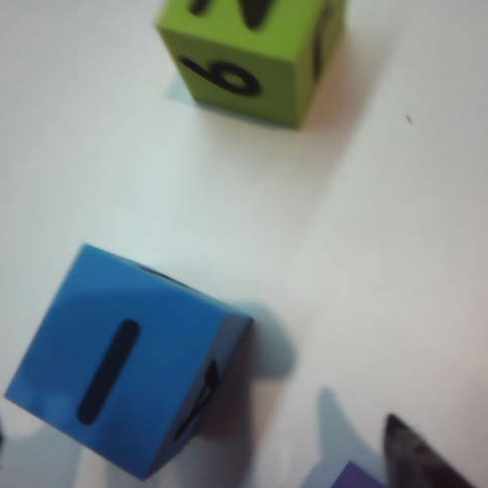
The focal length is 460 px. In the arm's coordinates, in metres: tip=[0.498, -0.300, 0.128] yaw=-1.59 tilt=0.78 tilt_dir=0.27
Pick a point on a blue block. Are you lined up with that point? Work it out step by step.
Blue block: at (128, 360)
Going straight down, the gripper lands at: (264, 399)
Gap right in the image ≈ -0.028 m
Gap up in the image ≈ 0.013 m
Image right, in the arm's axes = (cos(yaw), sin(yaw)) = (cos(-1.59), sin(-1.59)) = (-0.019, -1.000)
Image up, in the arm's axes = (-sin(yaw), cos(yaw)) = (1.000, -0.019)
Move = gap right * image right + gap up * image up = -0.028 * (-0.019, -1.000) + 0.013 * (1.000, -0.019) = (0.014, 0.028) m
New position = tip + move = (0.498, -0.300) + (0.014, 0.028) = (0.512, -0.272) m
Length of the move = sqrt(0.014^2 + 0.028^2) = 0.031 m
Lined up (within 0.02 m)? 0.031 >= 0.02, so no
